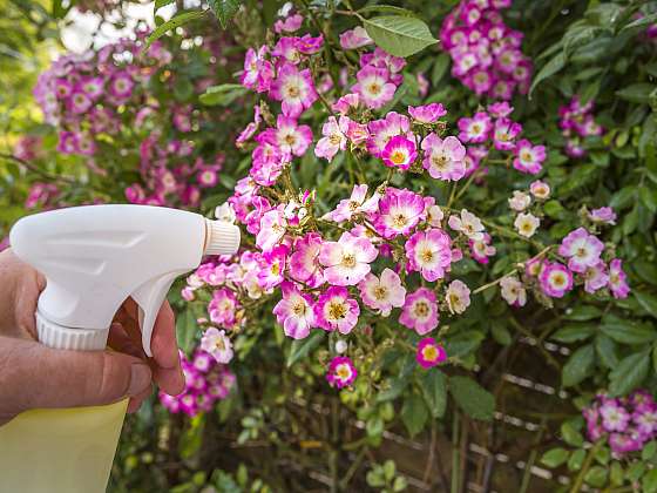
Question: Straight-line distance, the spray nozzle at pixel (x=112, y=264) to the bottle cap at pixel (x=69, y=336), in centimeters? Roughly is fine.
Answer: Somewhere around 4 centimeters.

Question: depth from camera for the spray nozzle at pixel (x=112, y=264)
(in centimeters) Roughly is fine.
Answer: About 44 centimeters.

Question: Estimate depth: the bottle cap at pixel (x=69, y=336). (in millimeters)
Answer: Estimated at 442 millimeters.

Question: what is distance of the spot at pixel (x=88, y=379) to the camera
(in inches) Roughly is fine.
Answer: Looks like 17 inches.

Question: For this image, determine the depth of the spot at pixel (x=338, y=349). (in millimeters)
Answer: About 570 millimeters from the camera.

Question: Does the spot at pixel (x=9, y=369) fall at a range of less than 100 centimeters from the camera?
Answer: Yes.

